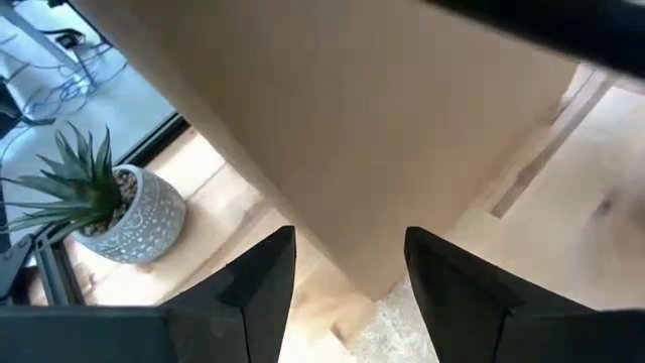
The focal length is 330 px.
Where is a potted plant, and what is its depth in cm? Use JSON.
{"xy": [119, 208], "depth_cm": 30.1}
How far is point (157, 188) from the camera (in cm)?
31.9
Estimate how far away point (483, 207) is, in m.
0.274
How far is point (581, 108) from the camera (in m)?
0.291
